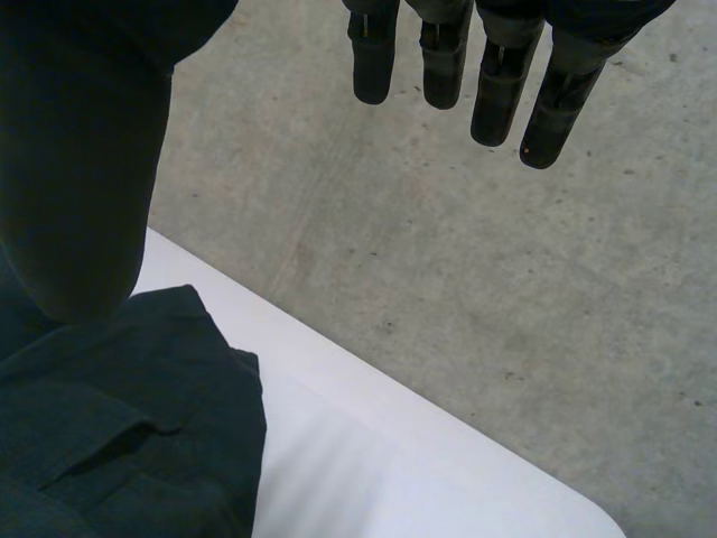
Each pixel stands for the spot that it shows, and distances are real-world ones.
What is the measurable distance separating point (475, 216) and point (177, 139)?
21.59 inches

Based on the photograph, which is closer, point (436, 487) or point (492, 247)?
point (436, 487)

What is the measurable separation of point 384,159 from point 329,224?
139 millimetres

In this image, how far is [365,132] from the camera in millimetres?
705

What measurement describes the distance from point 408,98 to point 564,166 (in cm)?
25.1

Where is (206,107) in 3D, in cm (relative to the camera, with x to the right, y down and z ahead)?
(-26.2, -28.1, 78.0)

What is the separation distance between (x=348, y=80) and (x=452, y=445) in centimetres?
57.5

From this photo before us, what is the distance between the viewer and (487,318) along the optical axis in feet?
2.243

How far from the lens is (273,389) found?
22.05 inches

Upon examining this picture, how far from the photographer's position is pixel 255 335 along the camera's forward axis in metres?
0.671

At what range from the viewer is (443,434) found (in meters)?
0.641

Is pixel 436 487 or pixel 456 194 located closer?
pixel 436 487

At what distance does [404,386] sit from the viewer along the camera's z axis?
733 mm

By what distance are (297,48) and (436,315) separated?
0.489 metres

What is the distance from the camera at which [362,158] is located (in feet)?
2.332

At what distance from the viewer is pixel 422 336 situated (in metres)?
0.717

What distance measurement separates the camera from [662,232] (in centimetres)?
60.2

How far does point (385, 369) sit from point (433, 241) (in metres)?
0.227

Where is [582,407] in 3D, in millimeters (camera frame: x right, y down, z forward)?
(342, 214, 659)

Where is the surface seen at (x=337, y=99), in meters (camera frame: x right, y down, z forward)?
(-0.027, -0.268, 0.711)
